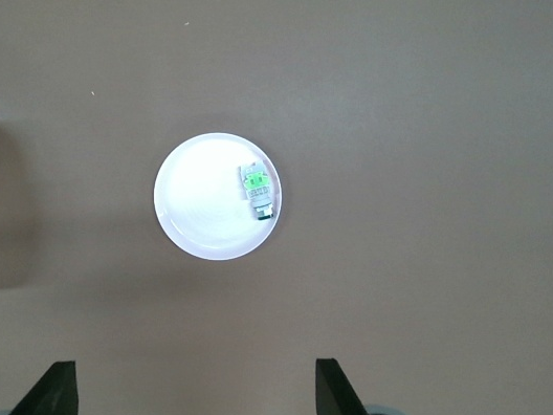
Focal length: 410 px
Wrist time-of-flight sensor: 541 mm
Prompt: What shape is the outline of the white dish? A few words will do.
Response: Round, like a circle

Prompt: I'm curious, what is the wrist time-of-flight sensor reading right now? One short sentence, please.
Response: The wrist time-of-flight sensor reads 541 mm.

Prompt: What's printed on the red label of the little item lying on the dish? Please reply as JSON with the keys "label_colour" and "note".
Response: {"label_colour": "green", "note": "The label is green rather than red, and its print is too small to read."}

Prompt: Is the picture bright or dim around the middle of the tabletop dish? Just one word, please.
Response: Bright

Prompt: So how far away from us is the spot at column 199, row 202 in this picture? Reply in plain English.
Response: 601mm.

